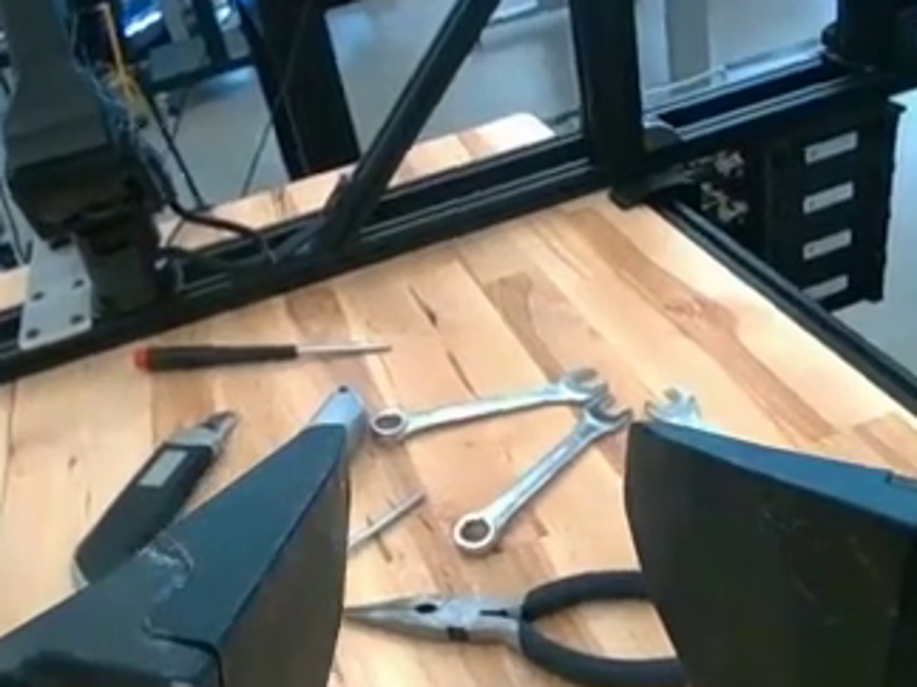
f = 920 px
Quick check: fingertips to the silver wrench at <478, 535>, along the approach axis, how far in millimeters? Format: JSON
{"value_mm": 272}

how far forward along the gripper's axis is the pliers relative to the finger tips
In millimeters, please. Format: JSON
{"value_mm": 218}

How should the TCP move vertically in its camera image, up or down, to point straight at the pliers? Format: JSON
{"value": "down"}

